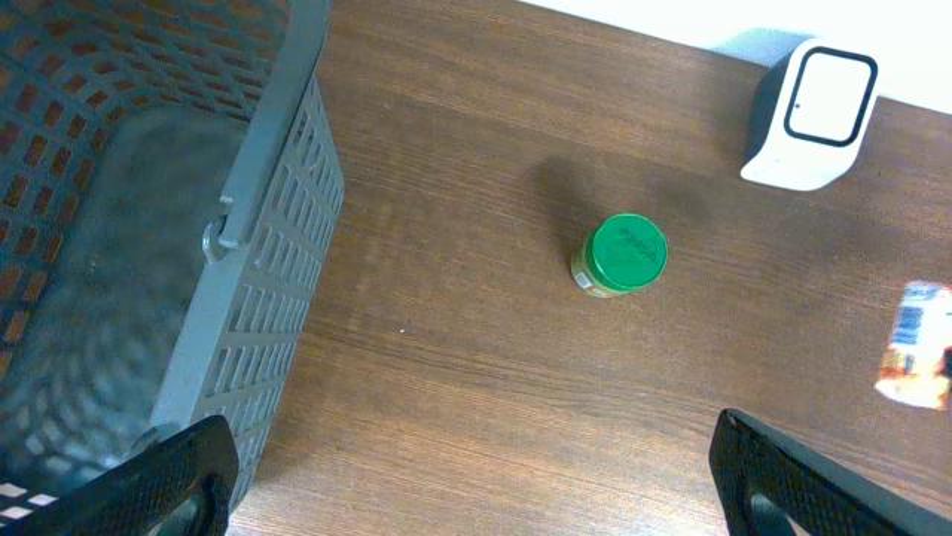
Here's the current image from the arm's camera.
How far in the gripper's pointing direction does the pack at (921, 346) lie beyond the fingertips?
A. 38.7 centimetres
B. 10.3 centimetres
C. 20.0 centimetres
C
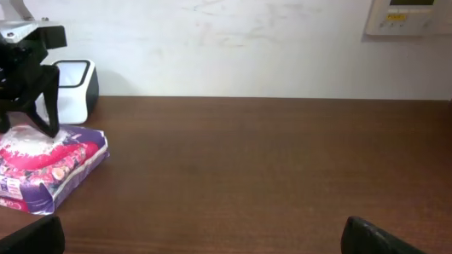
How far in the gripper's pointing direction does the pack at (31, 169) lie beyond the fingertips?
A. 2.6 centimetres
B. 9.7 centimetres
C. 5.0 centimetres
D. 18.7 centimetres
D
